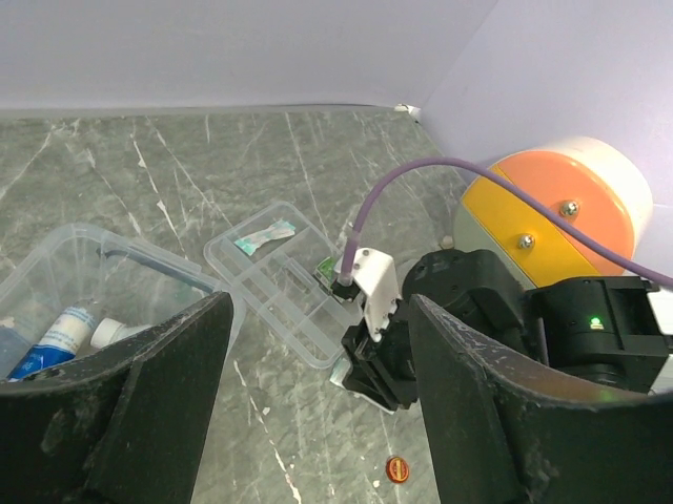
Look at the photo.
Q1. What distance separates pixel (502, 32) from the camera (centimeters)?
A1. Somewhere near 79.2 cm.

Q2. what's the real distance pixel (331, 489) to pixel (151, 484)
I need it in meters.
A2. It's about 0.374 m.

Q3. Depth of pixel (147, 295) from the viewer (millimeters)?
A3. The depth is 449 mm.

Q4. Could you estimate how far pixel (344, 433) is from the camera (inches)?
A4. It's 17.9 in away.

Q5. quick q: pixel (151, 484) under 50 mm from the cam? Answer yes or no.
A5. No

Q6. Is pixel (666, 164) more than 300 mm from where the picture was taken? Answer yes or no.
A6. Yes

